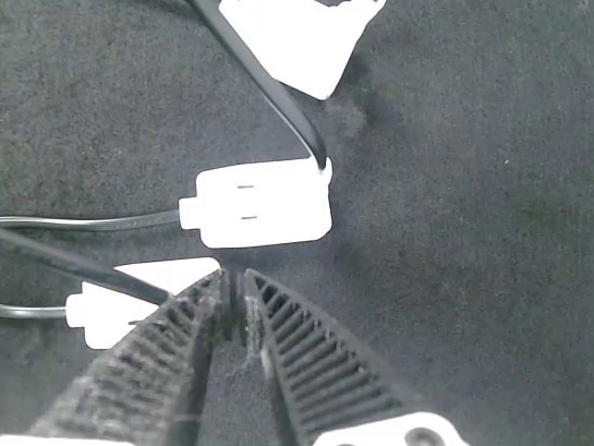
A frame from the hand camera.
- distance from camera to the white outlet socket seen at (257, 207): 0.178 m
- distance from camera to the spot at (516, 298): 0.203 m
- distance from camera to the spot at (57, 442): 0.075 m
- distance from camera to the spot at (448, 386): 0.196 m
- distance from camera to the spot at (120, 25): 0.199 m
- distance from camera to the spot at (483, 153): 0.209 m
